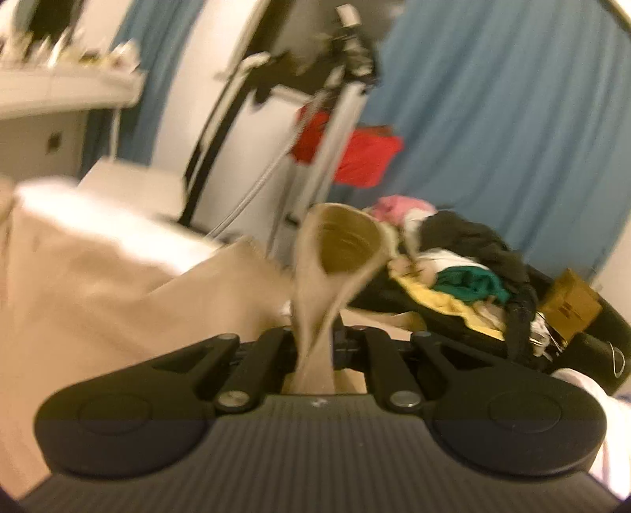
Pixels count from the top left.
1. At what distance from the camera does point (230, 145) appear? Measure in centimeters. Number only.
130.3
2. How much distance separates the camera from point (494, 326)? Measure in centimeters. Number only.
83.6
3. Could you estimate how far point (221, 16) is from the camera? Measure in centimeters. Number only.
107.9
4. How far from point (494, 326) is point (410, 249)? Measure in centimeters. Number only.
39.8
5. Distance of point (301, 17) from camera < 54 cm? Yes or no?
No
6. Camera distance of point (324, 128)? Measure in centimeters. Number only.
73.3
